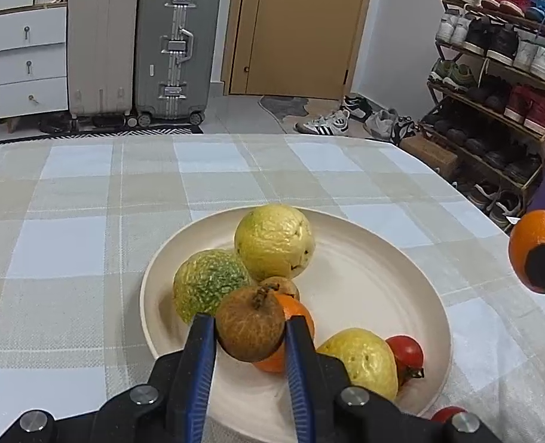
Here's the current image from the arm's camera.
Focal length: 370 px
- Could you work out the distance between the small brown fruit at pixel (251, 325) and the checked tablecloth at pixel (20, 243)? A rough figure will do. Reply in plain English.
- About 23 cm.
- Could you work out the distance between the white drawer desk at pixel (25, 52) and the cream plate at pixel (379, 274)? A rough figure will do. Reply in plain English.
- About 158 cm.
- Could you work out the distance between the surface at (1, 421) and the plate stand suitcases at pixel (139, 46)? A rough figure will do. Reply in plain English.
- About 154 cm.
